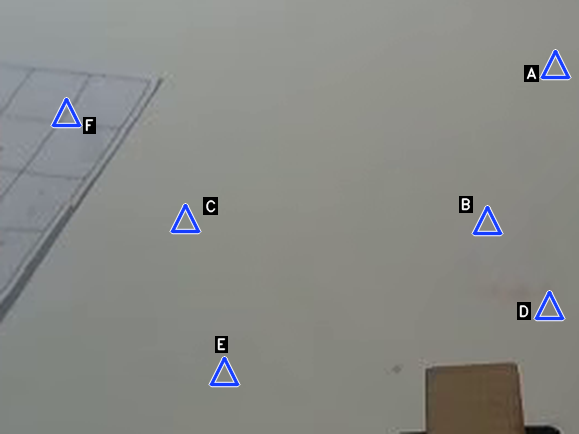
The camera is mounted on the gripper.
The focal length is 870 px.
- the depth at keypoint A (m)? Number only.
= 0.367
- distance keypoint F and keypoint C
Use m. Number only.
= 0.081
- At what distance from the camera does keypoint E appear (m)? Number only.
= 0.285
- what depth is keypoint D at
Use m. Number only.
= 0.285
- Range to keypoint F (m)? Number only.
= 0.377
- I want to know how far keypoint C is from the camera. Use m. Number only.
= 0.332
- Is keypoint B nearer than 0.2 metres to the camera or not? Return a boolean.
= False
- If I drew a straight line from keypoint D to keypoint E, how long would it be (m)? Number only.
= 0.110
